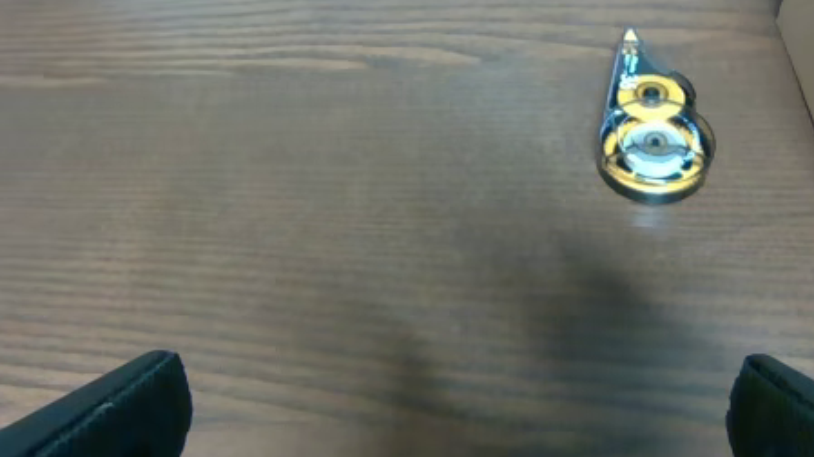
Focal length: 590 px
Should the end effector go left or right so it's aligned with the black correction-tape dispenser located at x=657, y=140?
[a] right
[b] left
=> a
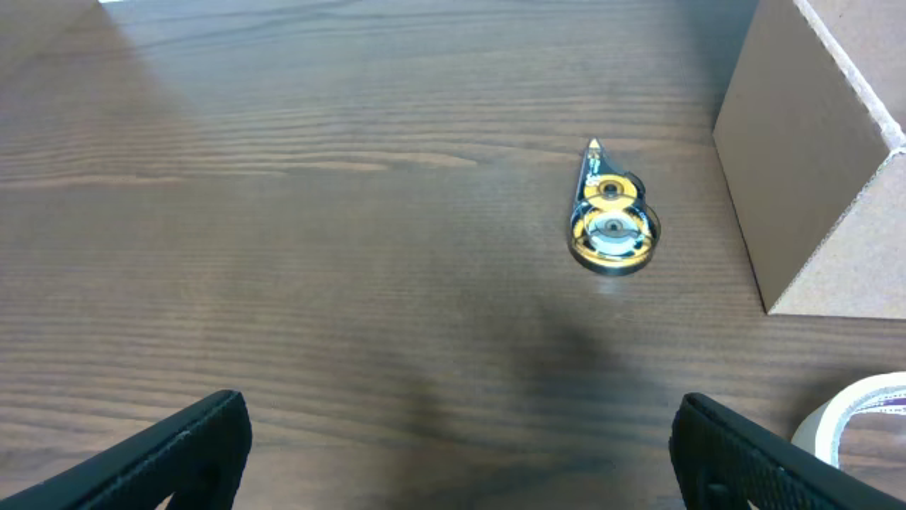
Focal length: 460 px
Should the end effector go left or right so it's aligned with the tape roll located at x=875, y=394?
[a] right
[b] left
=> a
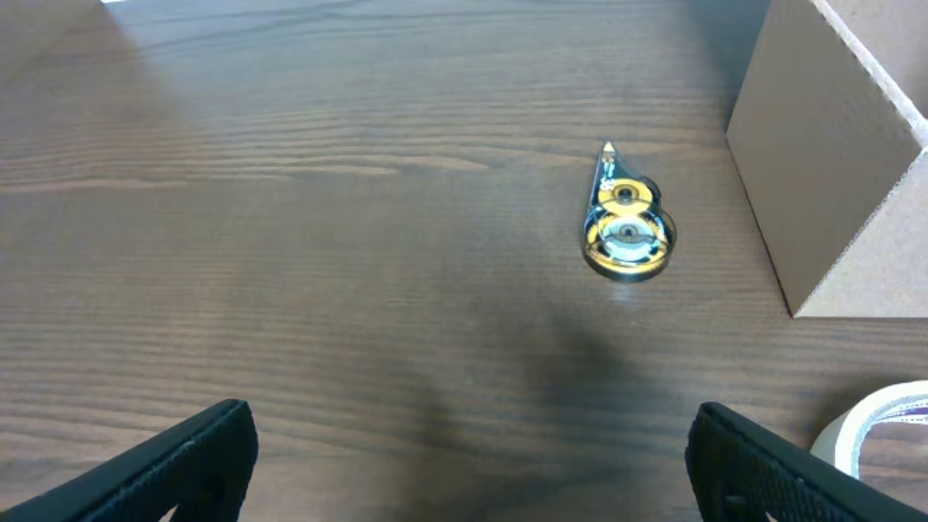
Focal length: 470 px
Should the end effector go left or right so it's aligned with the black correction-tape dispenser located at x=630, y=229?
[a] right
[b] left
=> a
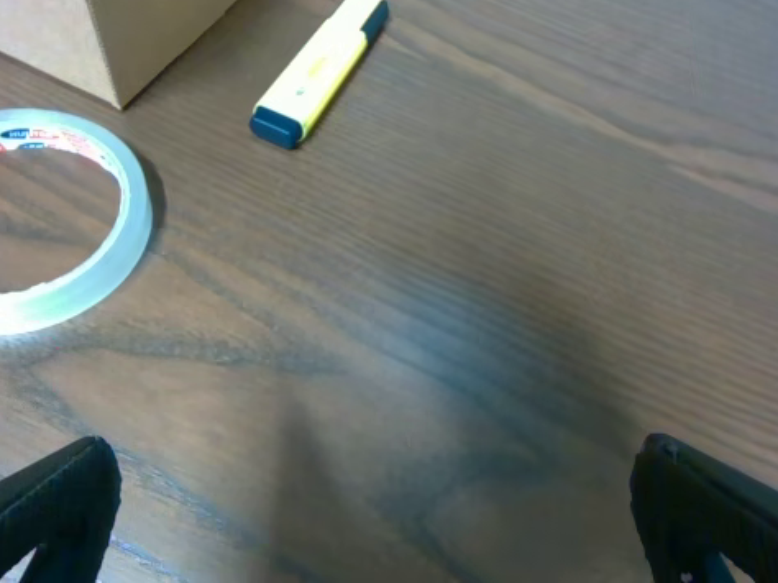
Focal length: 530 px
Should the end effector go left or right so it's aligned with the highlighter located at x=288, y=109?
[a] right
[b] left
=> b
